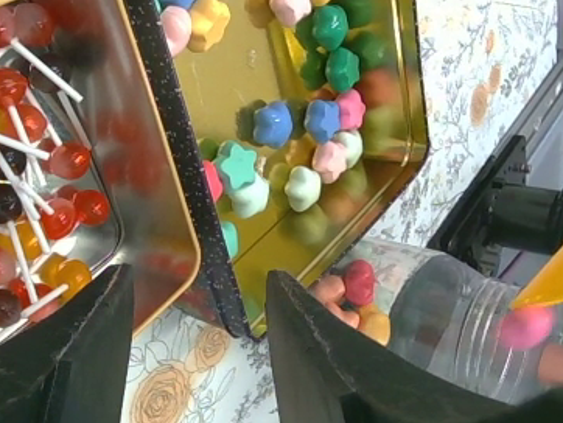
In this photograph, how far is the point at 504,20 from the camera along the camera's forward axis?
584 millimetres

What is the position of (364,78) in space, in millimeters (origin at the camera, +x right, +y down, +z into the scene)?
(47, -76, 355)

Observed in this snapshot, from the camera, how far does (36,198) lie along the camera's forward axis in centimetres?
20.1

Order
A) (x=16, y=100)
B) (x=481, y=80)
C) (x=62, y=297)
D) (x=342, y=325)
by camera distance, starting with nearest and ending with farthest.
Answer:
(x=342, y=325) → (x=16, y=100) → (x=62, y=297) → (x=481, y=80)

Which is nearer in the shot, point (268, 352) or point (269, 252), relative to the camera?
point (269, 252)

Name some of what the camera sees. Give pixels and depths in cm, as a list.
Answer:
- jar (431, 299): 28.8 cm

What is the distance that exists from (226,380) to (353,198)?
0.122 meters

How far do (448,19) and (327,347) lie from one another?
44.2 centimetres

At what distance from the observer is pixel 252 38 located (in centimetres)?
29.6

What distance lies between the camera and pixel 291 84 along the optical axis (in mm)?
328

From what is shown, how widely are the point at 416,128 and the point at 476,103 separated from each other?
0.233 meters

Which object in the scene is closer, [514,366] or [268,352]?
[514,366]

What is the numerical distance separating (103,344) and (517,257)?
2.234ft

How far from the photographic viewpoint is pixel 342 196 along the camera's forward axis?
348 millimetres

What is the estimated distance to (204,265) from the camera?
0.233 metres

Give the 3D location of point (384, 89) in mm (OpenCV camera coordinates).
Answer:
(57, -69, 352)

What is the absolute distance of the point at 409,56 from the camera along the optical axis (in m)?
0.335

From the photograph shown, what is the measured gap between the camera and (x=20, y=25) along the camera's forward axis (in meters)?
0.189
